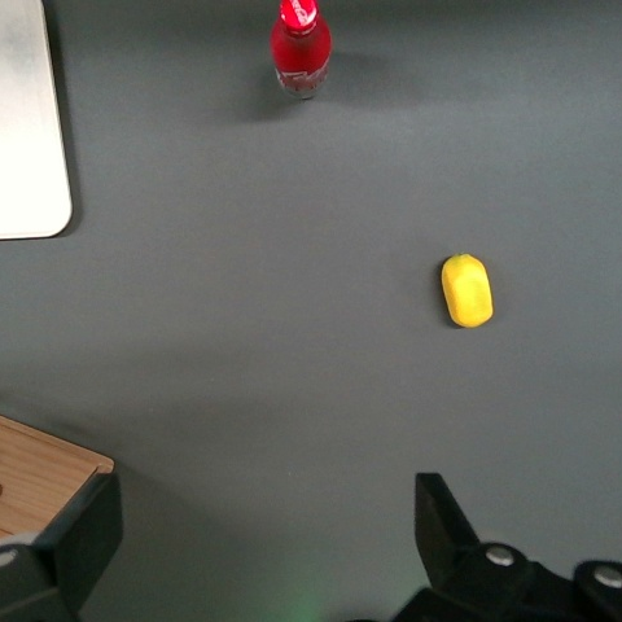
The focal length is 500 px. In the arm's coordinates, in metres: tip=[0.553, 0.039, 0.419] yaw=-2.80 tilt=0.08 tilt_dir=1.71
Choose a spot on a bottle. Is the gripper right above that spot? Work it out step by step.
Bottle: at (301, 35)
Spot straight below the gripper: (292, 282)
Gap right in the image: about 0.014 m
Gap up in the image: about 0.214 m
Image right, in the arm's axes = (cos(yaw), sin(yaw)) = (cos(-2.80), sin(-2.80)) = (-0.942, -0.335)
Image up, in the arm's axes = (-sin(yaw), cos(yaw)) = (0.335, -0.942)
Move = gap right * image right + gap up * image up = 0.014 * (-0.942, -0.335) + 0.214 * (0.335, -0.942) = (0.059, -0.206) m
Goal = tip + move = (0.553, 0.039) + (0.059, -0.206) = (0.612, -0.167) m
Length of the move = sqrt(0.059^2 + (-0.206)^2) = 0.214 m
Lined up (within 0.02 m)? 0.214 >= 0.02, so no
